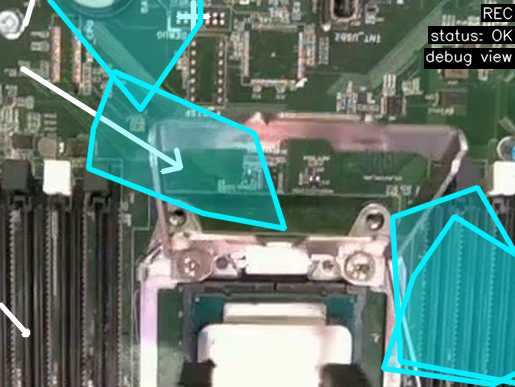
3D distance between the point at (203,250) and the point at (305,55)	6.1 centimeters
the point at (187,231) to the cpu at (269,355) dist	4.1 centimeters
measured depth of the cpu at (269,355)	16.8 centimeters
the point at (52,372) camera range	17.6 centimeters
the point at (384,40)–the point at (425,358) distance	9.3 centimeters
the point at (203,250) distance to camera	16.7 centimeters
